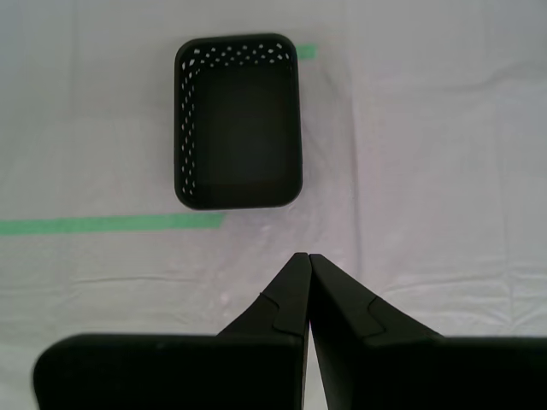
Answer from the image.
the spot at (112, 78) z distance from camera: 43.2 centimetres
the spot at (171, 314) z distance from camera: 39.8 centimetres
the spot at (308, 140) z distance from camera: 40.9 centimetres
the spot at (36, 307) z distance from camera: 40.8 centimetres
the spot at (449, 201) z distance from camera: 39.3 centimetres
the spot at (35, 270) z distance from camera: 41.3 centimetres
